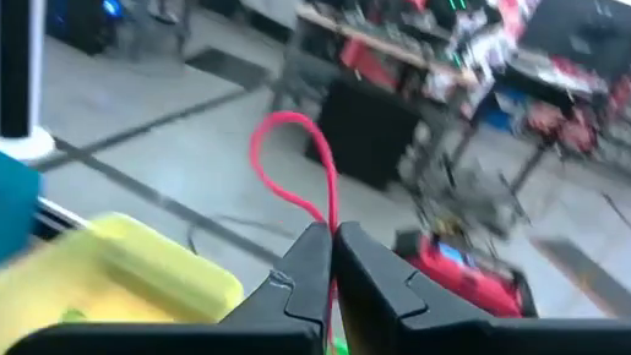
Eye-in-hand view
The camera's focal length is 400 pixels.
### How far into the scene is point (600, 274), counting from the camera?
272.7 centimetres

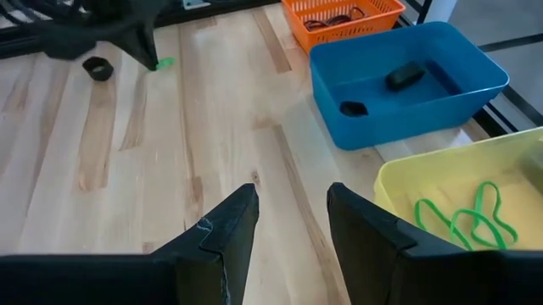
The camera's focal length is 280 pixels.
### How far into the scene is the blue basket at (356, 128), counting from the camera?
28.2 centimetres

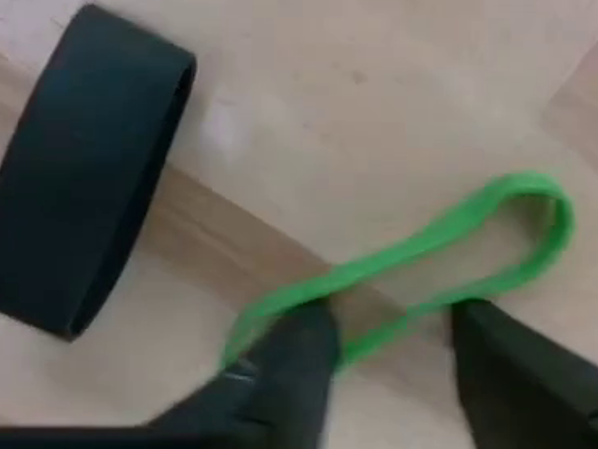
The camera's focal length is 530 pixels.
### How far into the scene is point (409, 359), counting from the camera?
9.0 centimetres

